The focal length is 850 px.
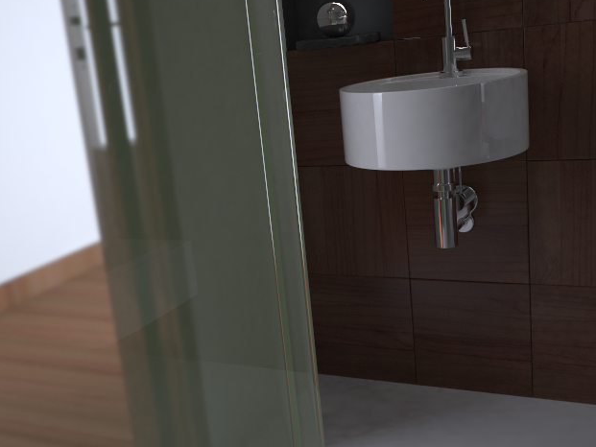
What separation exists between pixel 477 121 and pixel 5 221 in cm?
148

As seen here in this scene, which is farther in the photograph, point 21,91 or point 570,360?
point 570,360

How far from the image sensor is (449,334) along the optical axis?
7.70ft

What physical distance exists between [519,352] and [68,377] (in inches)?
76.6

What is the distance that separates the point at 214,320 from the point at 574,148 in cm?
165

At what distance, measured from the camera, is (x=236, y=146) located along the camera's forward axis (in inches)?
25.5

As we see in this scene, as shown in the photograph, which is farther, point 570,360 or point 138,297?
point 570,360

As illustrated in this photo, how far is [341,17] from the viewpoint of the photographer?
2201 millimetres

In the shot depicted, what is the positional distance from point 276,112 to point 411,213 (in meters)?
1.63

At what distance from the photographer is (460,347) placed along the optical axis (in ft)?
7.69

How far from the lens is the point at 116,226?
1.70ft

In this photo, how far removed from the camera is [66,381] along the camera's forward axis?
0.48m

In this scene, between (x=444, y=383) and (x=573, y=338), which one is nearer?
(x=573, y=338)

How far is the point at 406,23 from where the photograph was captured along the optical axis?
2.18m

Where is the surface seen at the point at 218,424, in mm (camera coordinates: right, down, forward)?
(-60, 151, 629)

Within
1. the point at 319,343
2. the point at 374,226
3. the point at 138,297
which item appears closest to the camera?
the point at 138,297

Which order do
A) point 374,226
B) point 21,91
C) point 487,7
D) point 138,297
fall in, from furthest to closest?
point 374,226, point 487,7, point 138,297, point 21,91

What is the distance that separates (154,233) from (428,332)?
1897 mm

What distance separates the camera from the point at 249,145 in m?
0.67

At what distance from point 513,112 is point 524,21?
33 centimetres

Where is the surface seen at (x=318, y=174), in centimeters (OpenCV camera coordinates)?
(5, -14, 240)

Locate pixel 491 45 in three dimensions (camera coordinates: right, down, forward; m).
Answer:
(0.46, -0.43, 2.11)

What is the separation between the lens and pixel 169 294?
57cm
